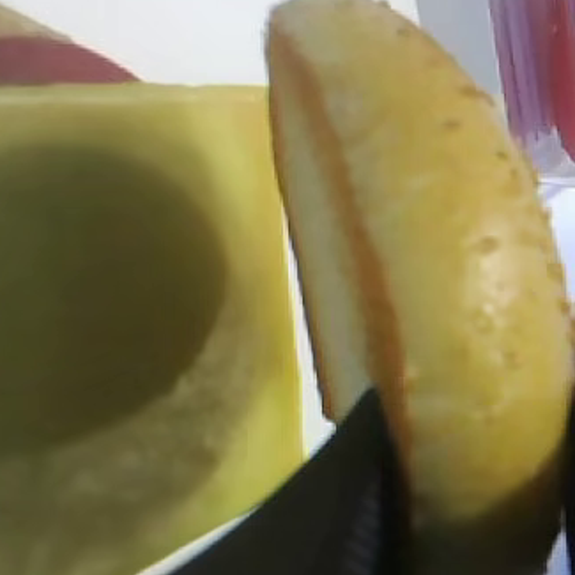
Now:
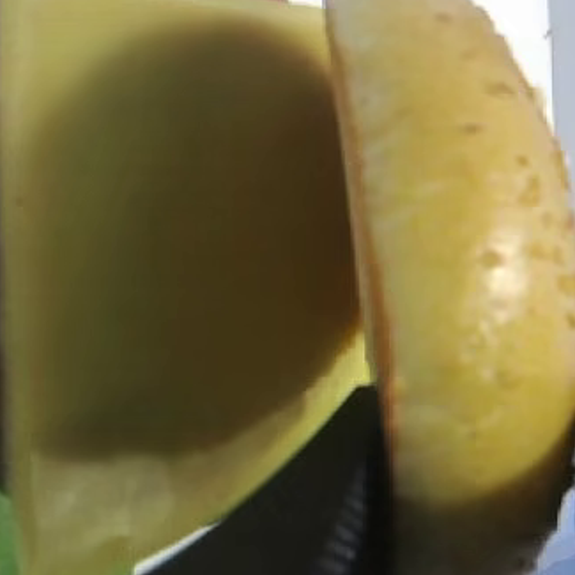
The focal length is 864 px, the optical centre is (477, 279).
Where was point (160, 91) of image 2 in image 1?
[19, 200]
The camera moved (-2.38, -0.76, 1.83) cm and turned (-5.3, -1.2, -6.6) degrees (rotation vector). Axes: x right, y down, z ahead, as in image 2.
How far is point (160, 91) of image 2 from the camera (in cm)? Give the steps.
Match in image 1: (19, 200)
Lens distortion: small
Corrected for the turn = (19, 200) rotated by (5.3, 1.2, 6.6) degrees = (52, 68)
Shift in x = 52 − 160 = -108 px
Pixels from centre = 52 − 477 = -425 px
Depth = (focal length × move right − pixels from centre × move ahead) / shift = (864 × (-2.38) − (-425) × 1.83) / (-108) = (-2056.32 − (-777.75)) / (-108) = -1278.57 / (-108) = 11.8 cm
